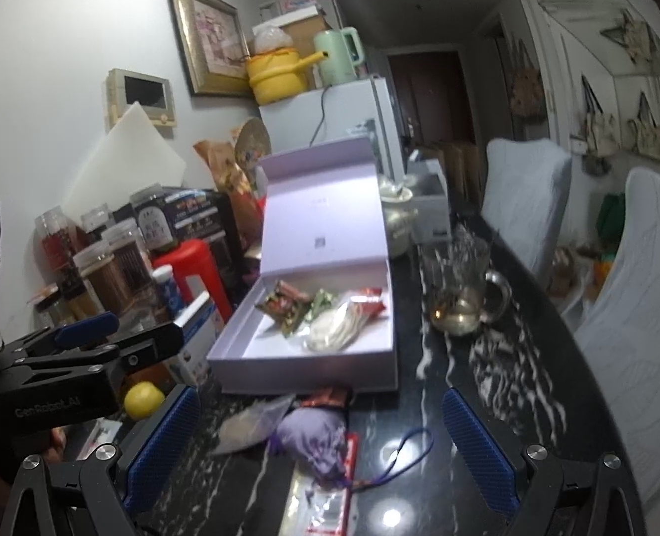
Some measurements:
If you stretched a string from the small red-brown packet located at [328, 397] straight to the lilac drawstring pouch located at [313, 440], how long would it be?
Just about 5.7 centimeters.
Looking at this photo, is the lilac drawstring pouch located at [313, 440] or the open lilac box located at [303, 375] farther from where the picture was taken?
The open lilac box, it's more distant.
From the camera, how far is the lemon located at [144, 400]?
Maybe 30.3 centimeters.
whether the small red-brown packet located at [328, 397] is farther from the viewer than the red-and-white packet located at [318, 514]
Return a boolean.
True
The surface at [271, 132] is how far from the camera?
Looks like 114.2 centimeters.
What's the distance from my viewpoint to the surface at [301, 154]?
Close to 57.7 centimeters.
